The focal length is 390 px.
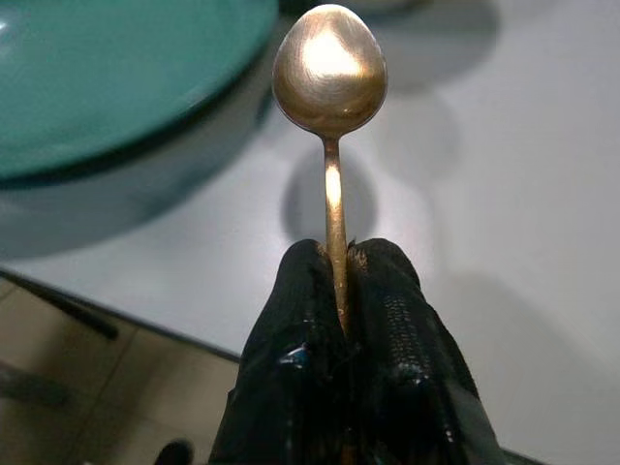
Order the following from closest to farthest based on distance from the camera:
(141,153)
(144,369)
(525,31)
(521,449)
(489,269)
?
(521,449)
(489,269)
(141,153)
(525,31)
(144,369)

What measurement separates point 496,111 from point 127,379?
0.87 metres

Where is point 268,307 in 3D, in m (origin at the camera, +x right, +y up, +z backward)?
(-0.007, -0.014, -0.072)

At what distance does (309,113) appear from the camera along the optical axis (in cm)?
12.5

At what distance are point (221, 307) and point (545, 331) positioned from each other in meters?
0.11

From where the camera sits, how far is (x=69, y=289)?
13.9 centimetres

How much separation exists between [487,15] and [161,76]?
0.18 metres

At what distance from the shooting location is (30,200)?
15.8cm

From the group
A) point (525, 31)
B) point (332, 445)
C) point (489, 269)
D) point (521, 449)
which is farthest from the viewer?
point (525, 31)

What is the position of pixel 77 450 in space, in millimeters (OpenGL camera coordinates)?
(-455, -432, -769)

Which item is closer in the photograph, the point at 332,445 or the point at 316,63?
the point at 332,445

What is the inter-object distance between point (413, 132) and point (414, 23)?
8.2 cm

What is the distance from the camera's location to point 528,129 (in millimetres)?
172

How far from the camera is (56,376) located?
810 mm

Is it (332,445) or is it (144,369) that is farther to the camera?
(144,369)

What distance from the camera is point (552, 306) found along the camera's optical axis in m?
0.13

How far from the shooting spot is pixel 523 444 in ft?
0.36

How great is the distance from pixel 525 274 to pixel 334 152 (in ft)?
0.26

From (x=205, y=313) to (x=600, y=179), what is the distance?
161 mm

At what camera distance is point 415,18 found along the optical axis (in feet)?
0.71

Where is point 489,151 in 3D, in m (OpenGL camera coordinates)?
(0.076, 0.033, -0.166)

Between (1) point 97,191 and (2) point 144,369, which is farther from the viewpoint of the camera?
(2) point 144,369

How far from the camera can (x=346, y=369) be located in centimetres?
6.6
